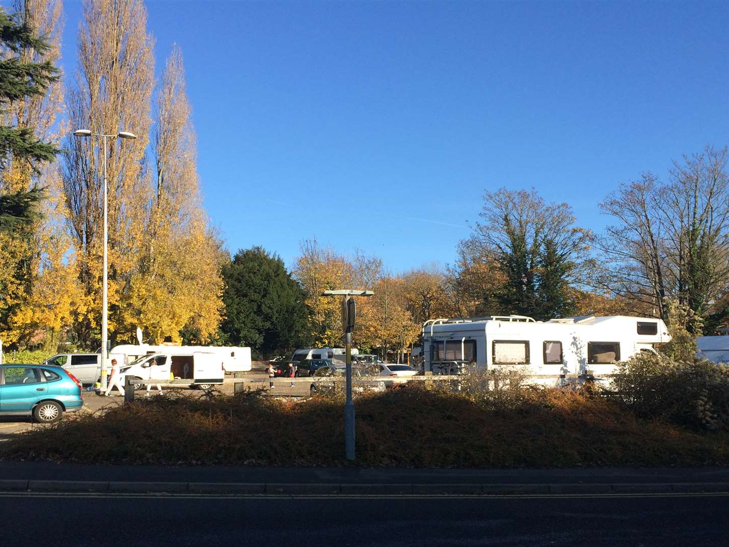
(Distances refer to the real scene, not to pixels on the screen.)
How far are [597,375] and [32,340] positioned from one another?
25646 millimetres

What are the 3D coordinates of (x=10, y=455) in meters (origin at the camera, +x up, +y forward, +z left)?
(-2.96, 10.63, 5.75)

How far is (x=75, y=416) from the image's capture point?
12589 mm

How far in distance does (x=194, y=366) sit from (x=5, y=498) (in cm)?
2052

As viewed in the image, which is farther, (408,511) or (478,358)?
(478,358)

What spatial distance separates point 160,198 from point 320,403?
86.8 feet

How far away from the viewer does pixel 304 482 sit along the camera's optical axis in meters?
9.57

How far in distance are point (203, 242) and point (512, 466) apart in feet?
99.8

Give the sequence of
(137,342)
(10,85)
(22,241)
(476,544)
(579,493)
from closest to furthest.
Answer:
(476,544) → (579,493) → (10,85) → (22,241) → (137,342)

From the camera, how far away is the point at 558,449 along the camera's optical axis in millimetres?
11892

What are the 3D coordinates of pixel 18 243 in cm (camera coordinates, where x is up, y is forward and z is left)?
(128, 2827, 1491)

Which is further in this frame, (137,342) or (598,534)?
(137,342)

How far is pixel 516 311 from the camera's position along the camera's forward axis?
135 ft

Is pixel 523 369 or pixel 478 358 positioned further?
pixel 478 358

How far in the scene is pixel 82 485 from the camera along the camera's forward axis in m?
9.05

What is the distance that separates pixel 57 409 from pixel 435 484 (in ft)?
34.8

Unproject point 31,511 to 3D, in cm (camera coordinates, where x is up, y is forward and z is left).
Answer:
(-278, 764, 388)

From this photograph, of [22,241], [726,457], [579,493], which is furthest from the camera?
[22,241]

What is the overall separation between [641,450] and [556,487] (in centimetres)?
311

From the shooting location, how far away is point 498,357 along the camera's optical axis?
1983 centimetres

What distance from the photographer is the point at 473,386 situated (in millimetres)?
15024

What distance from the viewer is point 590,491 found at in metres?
10.1

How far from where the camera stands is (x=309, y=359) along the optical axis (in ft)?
141
